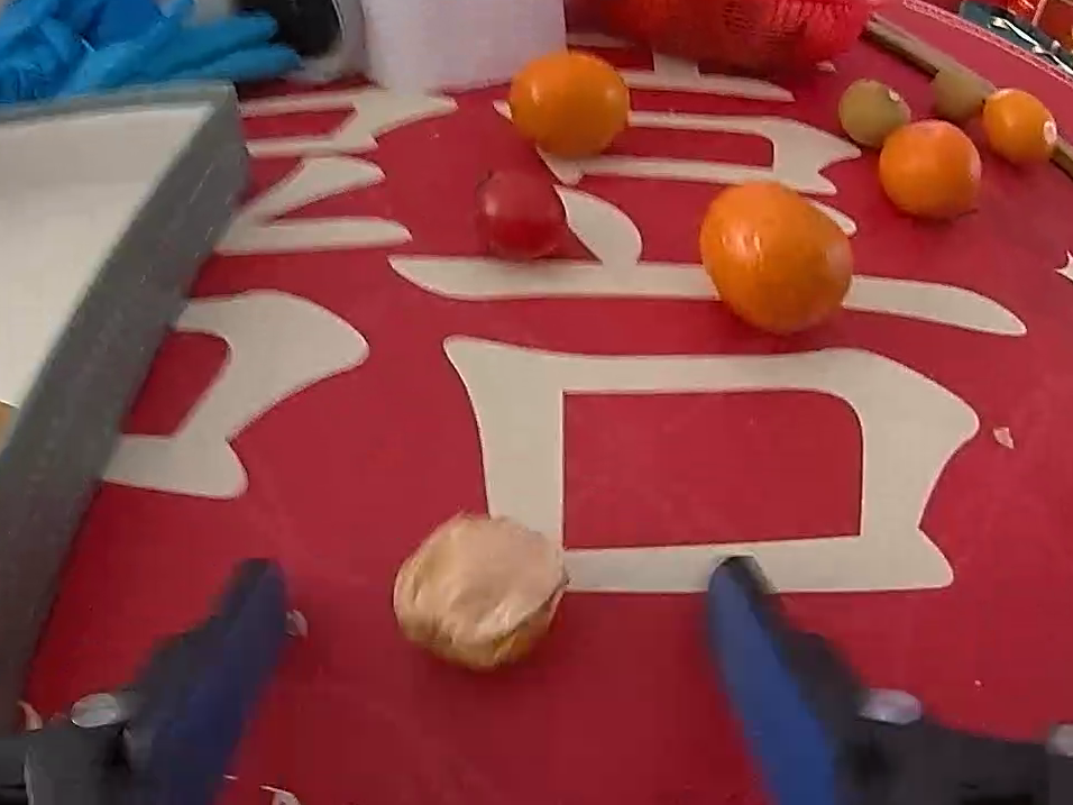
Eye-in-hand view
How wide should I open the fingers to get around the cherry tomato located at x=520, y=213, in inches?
around 0.9in
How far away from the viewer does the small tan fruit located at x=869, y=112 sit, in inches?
around 8.1in
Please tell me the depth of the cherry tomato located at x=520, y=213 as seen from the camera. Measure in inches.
around 6.5in
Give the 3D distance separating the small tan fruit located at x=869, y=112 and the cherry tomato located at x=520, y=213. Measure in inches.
around 5.7in
